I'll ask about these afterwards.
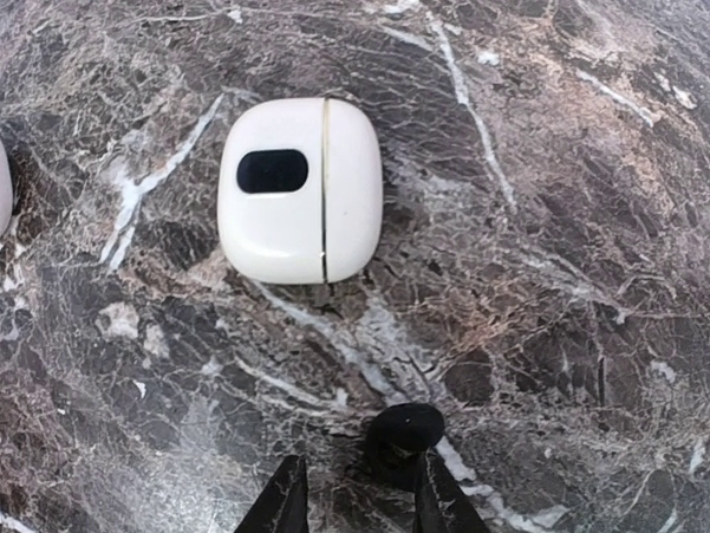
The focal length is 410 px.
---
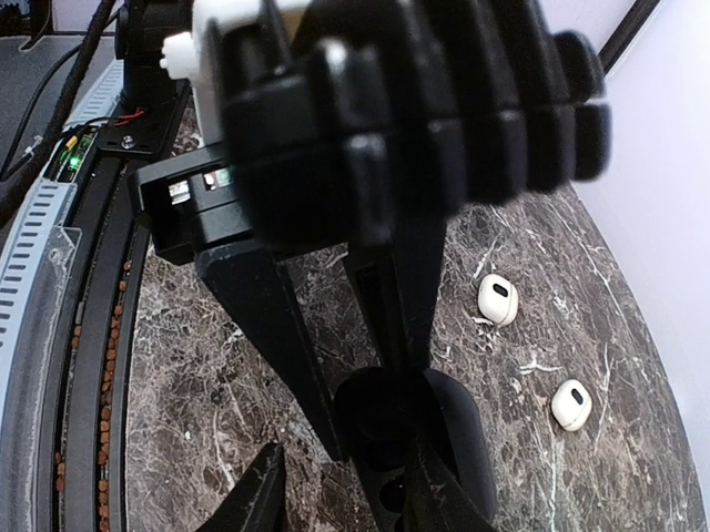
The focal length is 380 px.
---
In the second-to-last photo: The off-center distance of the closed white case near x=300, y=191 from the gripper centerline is 0.015 m to the left.
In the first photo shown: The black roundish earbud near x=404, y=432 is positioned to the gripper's right.
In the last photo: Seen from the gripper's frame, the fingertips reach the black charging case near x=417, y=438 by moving 0.018 m to the right, 0.009 m up and 0.000 m back.
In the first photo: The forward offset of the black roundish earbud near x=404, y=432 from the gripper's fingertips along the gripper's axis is 0.018 m.
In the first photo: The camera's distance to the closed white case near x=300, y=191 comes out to 0.098 m.
